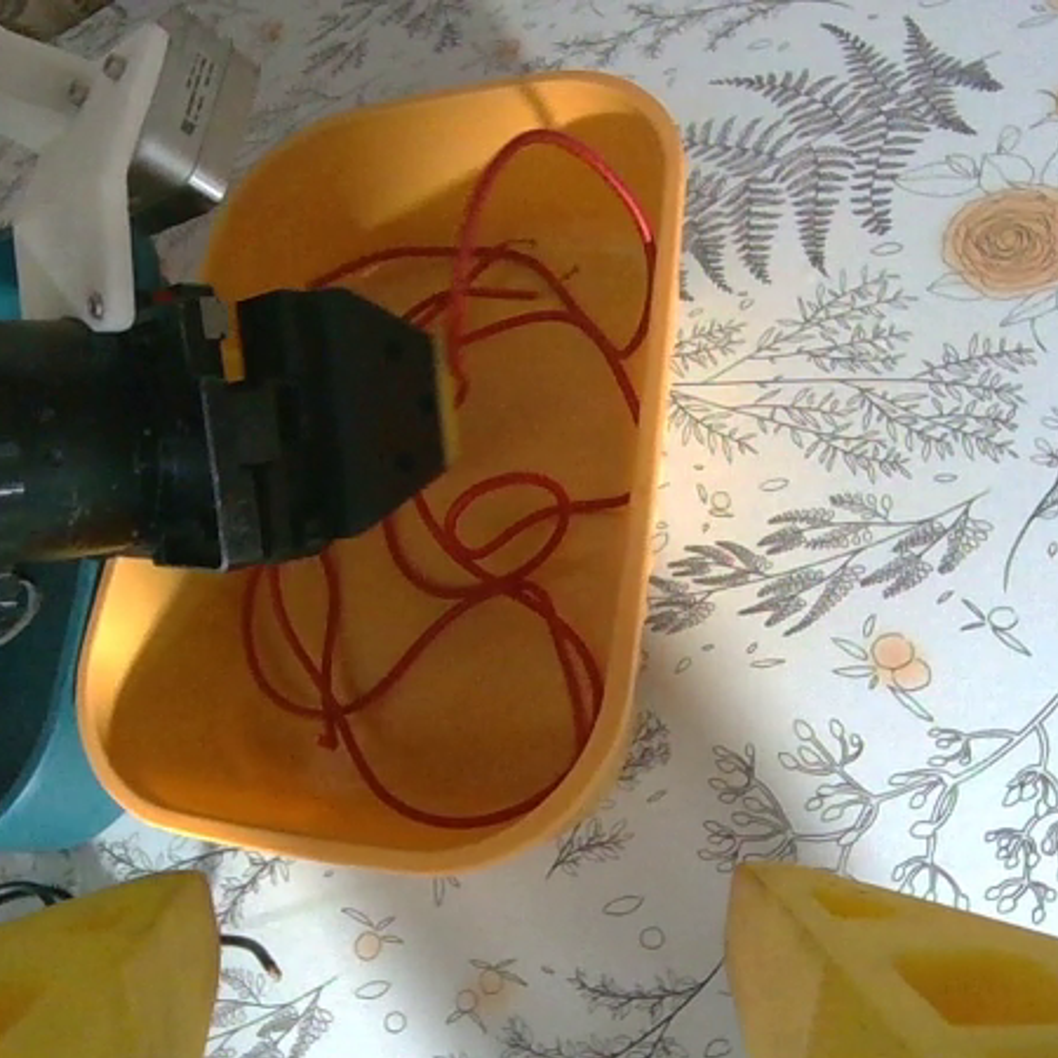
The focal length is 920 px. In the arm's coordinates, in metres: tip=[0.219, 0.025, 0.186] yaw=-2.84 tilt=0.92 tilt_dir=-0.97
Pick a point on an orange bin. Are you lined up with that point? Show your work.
Orange bin: at (471, 734)
Spot straight below the gripper: (711, 948)
Offset right in the picture ≈ -0.064 m
Offset up in the picture ≈ 0.063 m
Picture right, in the arm's axes = (cos(yaw), sin(yaw)) = (cos(-2.84), sin(-2.84)) = (-0.955, -0.297)
Picture up, in the arm's axes = (-sin(yaw), cos(yaw)) = (0.297, -0.955)
Move = offset right · picture right + offset up · picture up = -0.064 · (-0.955, -0.297) + 0.063 · (0.297, -0.955) = (0.080, -0.041) m
Goal = tip + move = (0.219, 0.025) + (0.080, -0.041) = (0.299, -0.016) m
Length of the move = √(0.080² + (-0.041)²) = 0.090 m
Lined up (within 0.02 m)? 0.090 ≥ 0.02, so no
